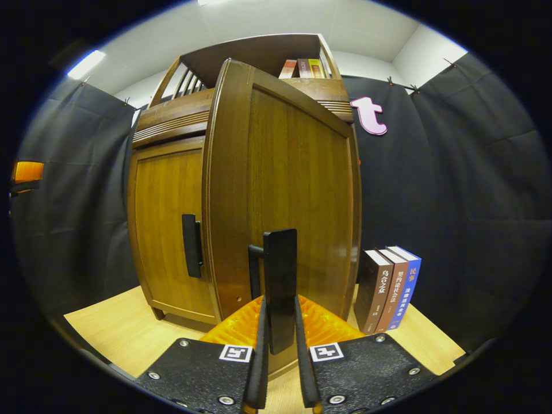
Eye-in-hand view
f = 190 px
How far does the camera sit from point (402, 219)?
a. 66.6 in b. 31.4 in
b
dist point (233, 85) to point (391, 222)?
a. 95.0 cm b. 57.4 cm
a
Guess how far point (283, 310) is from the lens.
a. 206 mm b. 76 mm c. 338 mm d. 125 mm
d
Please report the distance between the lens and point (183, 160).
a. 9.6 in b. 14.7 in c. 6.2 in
b
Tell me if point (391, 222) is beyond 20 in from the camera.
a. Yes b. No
a
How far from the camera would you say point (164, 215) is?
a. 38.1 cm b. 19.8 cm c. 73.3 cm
a
